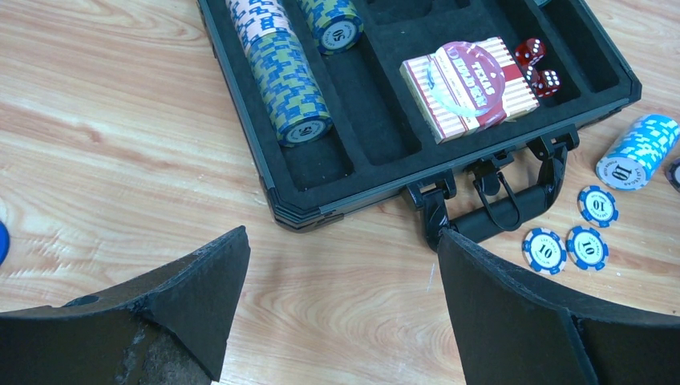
1. What depth does the camera see the surface at (433, 83) at (cm)? Just the number.
24.5
2. How far apart are the blue chip roll @ (637, 153) and the surface at (310, 227) in real space, point to point (cm)? Just the number.
28.6
3. How far off is the surface at (122, 265) from whoever took this picture (cm)? Just the number.
23.4
4. Pick the farther one: the red card deck @ (469, 87) or the blue chip roll @ (637, 153).
blue chip roll
